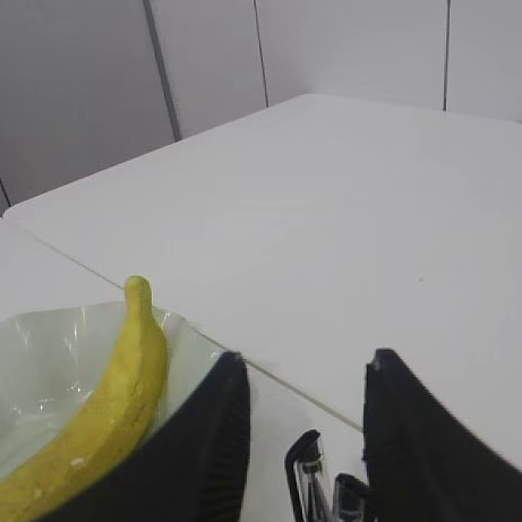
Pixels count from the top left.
the banana at (x=92, y=424) forward offset from the gripper tips along the approach axis (mm): 163
EE-frame delta to the plate at (x=1, y=396) (mm; count right and down and forward as positive): (-199, 172, 207)
gripper lateral delta to the banana at (x=92, y=424) (mm; positive means right): -122
